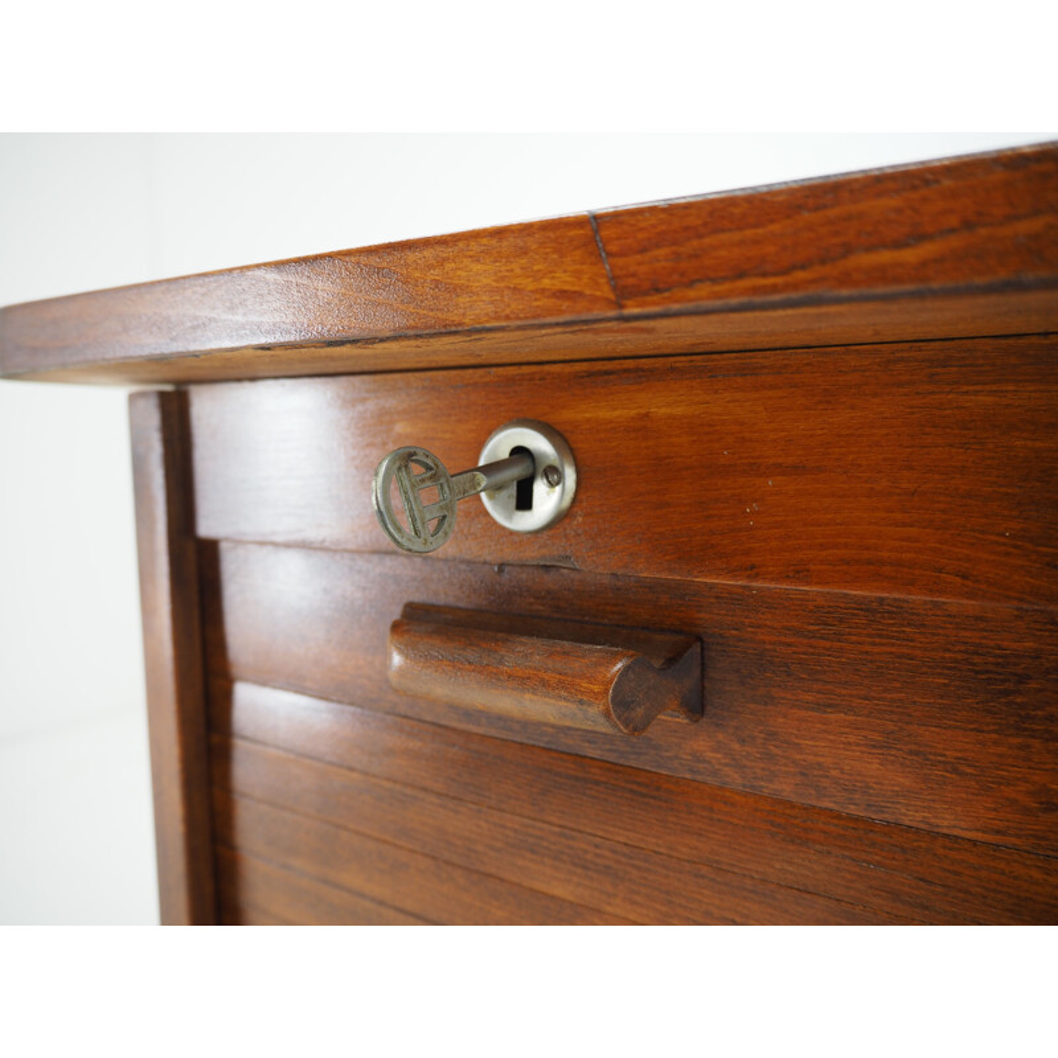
Q: will need to grip the metal key, how wide is it
Answer in millimetres. Just the number.
A: 23
Q: What width must the gripper clear to close on the round lock plate? Answer in millimetres. Just the number.
A: 30
Q: How far does the wooden handle at (545, 667) lie from the point of view of this shot? Answer in millimetres. Just the number.
A: 339
